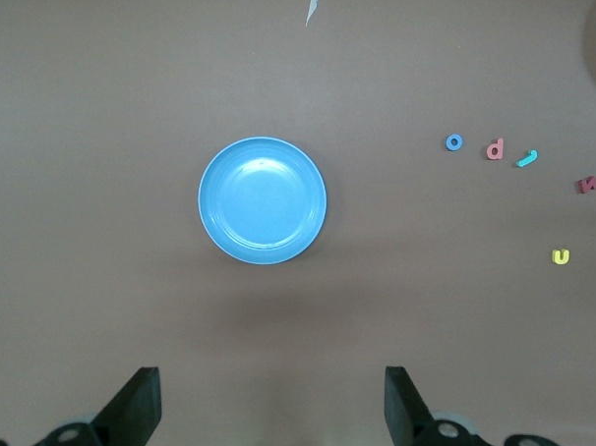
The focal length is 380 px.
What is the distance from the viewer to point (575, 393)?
669 millimetres

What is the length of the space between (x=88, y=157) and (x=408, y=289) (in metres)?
0.56

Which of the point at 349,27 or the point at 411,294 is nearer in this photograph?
the point at 349,27

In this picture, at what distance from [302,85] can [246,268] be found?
301 mm

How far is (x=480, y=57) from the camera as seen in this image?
576mm

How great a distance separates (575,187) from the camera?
61.0 cm

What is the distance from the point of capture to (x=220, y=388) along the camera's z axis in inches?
26.00

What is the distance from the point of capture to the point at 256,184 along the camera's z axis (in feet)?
1.96

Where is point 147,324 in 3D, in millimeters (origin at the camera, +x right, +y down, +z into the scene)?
(-256, 173, 640)

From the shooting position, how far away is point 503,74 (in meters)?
0.58

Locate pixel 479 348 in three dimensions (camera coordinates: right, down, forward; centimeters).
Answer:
(31.5, 21.8, 65.3)

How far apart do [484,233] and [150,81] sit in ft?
1.90

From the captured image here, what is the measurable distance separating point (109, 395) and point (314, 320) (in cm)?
38.6

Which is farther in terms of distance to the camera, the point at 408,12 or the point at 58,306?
the point at 58,306

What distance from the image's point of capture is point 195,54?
572 mm

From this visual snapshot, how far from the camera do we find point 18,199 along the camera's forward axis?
23.80 inches

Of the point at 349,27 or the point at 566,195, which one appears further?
the point at 566,195

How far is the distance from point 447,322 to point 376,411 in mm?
203

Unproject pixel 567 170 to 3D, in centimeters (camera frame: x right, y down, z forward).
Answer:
(43.2, -8.4, 60.6)

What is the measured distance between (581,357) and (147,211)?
0.78 m

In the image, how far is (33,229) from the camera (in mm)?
613
